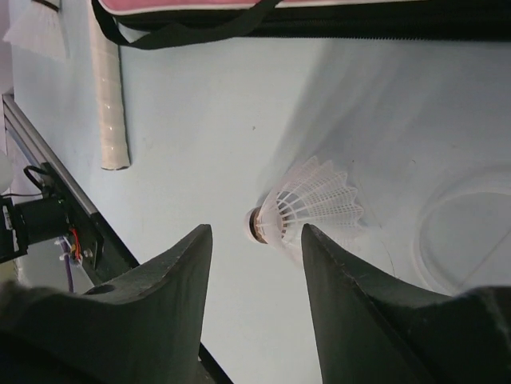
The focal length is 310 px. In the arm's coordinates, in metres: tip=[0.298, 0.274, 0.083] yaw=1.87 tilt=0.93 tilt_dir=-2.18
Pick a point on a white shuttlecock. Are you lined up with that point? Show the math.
White shuttlecock: pixel (313, 195)
Going straight down, the gripper lands at: (325, 203)
Offset right in the image: about -0.008 m
Offset up in the image: about 0.005 m
Image right, in the arm's axes = (cos(yaw), sin(yaw)) = (cos(1.87), sin(1.87)) = (-0.295, 0.956)
Image up, in the arm's axes = (-sin(yaw), cos(yaw)) = (-0.956, -0.295)
Move = offset right * image right + offset up * image up = -0.008 * (-0.295, 0.956) + 0.005 * (-0.956, -0.295) = (-0.002, -0.009) m
Goal = tip + move = (0.298, 0.274) + (-0.002, -0.009) = (0.296, 0.265) m
Distance to move = sqrt((-0.002)^2 + (-0.009)^2) = 0.009 m
Lined up (within 0.02 m)? 0.009 < 0.02, so yes
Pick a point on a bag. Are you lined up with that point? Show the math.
Bag: pixel (174, 23)
Going straight down, the gripper lands at: (325, 203)
Offset right in the image: about -0.116 m
Offset up in the image: about 0.126 m
Image right, in the arm's axes = (cos(yaw), sin(yaw)) = (cos(1.87), sin(1.87)) = (-0.295, 0.956)
Image up, in the arm's axes = (-sin(yaw), cos(yaw)) = (-0.956, -0.295)
Move = offset right * image right + offset up * image up = -0.116 * (-0.295, 0.956) + 0.126 * (-0.956, -0.295) = (-0.086, -0.148) m
Goal = tip + move = (0.298, 0.274) + (-0.086, -0.148) = (0.212, 0.126) m
Distance to move = sqrt((-0.086)^2 + (-0.148)^2) = 0.171 m
Lined up (within 0.02 m)? 0.171 >= 0.02, so no
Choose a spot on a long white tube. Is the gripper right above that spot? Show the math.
Long white tube: pixel (104, 50)
Going straight down, the gripper lands at: (325, 203)
Offset right in the image: about -0.230 m
Offset up in the image: about 0.125 m
Image right, in the arm's axes = (cos(yaw), sin(yaw)) = (cos(1.87), sin(1.87)) = (-0.295, 0.956)
Image up, in the arm's axes = (-sin(yaw), cos(yaw)) = (-0.956, -0.295)
Move = offset right * image right + offset up * image up = -0.230 * (-0.295, 0.956) + 0.125 * (-0.956, -0.295) = (-0.052, -0.257) m
Goal = tip + move = (0.298, 0.274) + (-0.052, -0.257) = (0.246, 0.017) m
Distance to move = sqrt((-0.052)^2 + (-0.257)^2) = 0.262 m
Lined up (within 0.02 m)? 0.262 >= 0.02, so no
